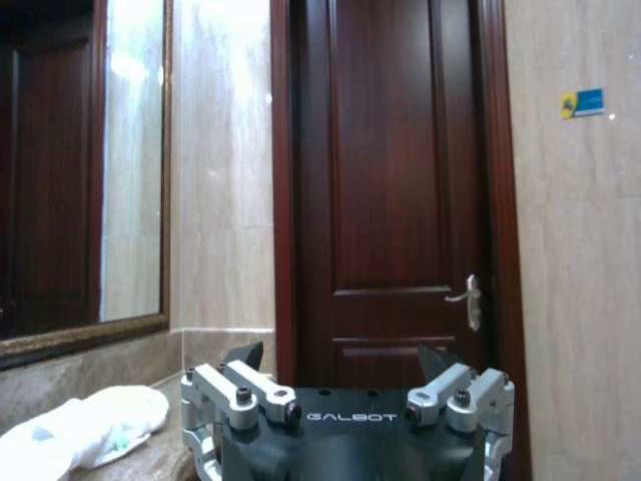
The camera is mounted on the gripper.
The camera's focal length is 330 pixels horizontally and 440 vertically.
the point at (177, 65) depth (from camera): 1.3 meters.
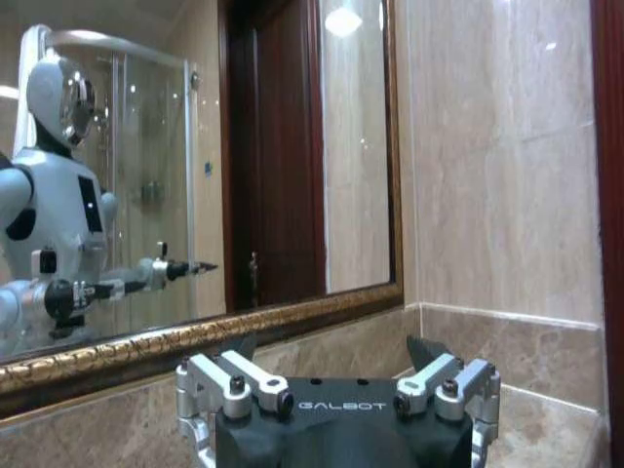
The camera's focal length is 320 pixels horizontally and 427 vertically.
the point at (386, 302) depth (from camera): 0.8 meters.
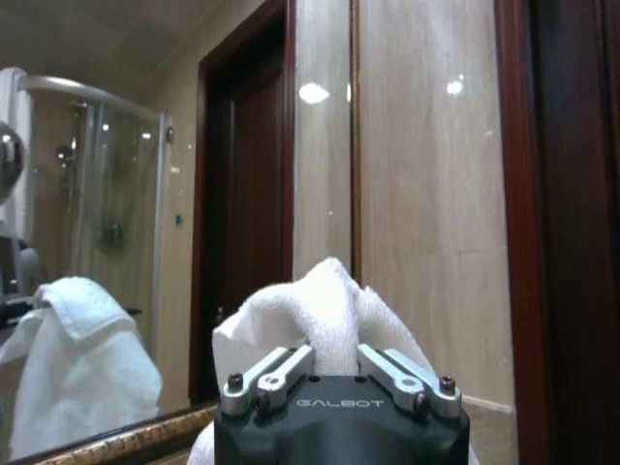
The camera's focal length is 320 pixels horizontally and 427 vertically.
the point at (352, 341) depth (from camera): 0.2 meters.
